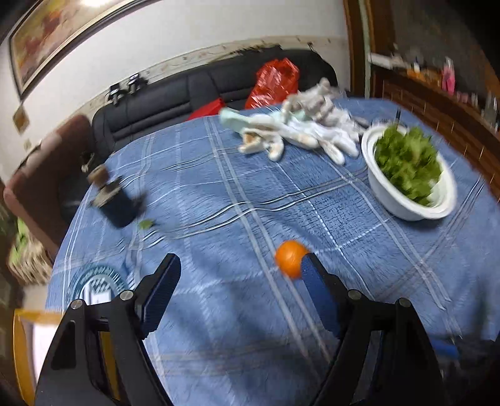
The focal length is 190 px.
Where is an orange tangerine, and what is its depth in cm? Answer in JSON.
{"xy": [289, 257], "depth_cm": 15.1}
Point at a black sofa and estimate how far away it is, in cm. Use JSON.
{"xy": [193, 93], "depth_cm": 104.4}
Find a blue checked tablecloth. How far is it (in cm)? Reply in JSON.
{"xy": [219, 199], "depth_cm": 24.6}
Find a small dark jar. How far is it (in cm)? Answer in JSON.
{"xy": [115, 199], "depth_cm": 23.2}
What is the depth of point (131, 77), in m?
1.01
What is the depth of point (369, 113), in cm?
34.5
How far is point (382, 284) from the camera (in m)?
0.13
